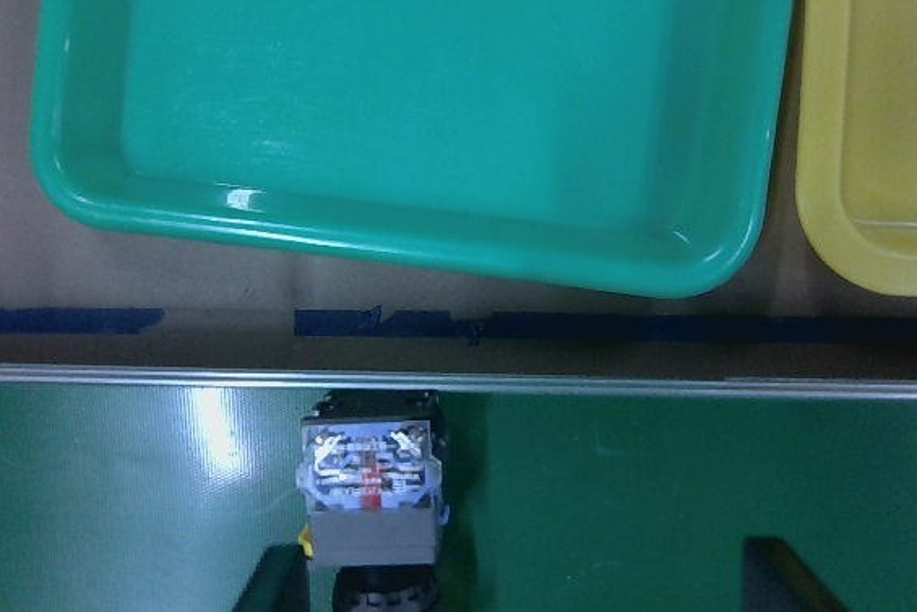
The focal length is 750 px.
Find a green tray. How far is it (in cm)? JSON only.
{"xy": [520, 90], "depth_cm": 27.2}
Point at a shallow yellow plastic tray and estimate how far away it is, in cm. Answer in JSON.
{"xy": [888, 174], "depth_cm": 27.1}
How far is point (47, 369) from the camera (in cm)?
22.5
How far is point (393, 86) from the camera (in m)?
0.275
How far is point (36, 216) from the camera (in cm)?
28.6
